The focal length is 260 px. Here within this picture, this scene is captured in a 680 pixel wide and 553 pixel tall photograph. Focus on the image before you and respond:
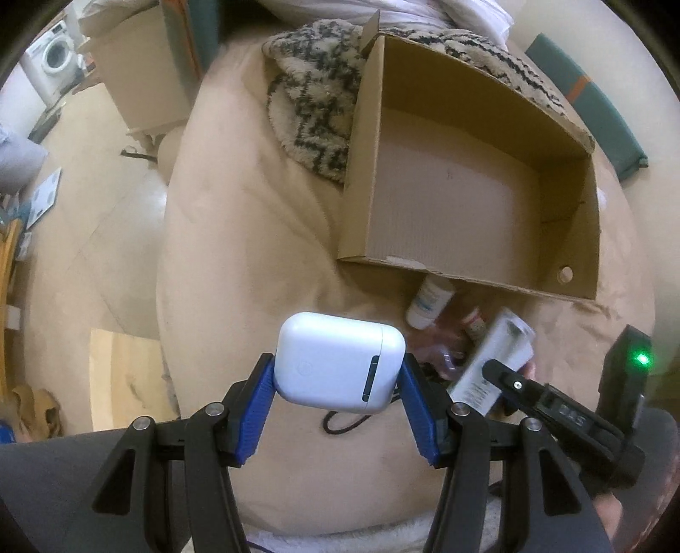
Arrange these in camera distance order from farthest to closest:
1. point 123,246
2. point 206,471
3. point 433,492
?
1. point 123,246
2. point 433,492
3. point 206,471

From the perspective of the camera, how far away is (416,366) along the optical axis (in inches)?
3.97

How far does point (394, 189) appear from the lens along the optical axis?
244 millimetres

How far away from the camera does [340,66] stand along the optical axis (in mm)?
220

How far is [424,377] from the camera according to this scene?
0.311ft

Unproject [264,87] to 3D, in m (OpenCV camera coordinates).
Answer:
(-0.099, -0.277, 0.272)

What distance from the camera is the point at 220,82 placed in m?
0.277

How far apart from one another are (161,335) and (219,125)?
251 mm

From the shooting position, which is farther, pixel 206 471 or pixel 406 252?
pixel 406 252

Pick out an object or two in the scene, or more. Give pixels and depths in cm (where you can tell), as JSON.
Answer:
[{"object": "white bottle", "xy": [429, 302], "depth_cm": 21.1}, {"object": "white earbud case", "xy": [337, 362], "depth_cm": 10.0}, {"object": "black cable", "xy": [327, 429]}, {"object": "patterned rug", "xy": [314, 85], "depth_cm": 21.1}, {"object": "open cardboard box", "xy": [467, 187], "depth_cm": 25.5}]

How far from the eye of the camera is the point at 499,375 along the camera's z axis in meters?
0.175

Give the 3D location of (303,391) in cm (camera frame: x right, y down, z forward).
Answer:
(-1.4, 4.2, 10.1)

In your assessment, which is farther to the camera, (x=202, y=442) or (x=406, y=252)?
(x=406, y=252)

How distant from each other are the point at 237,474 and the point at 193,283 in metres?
0.177

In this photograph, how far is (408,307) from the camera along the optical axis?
234 mm

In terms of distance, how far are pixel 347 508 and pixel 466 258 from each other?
28.0 centimetres

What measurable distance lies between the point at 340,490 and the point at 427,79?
0.380 meters

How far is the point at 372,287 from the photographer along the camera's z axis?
23.4 centimetres
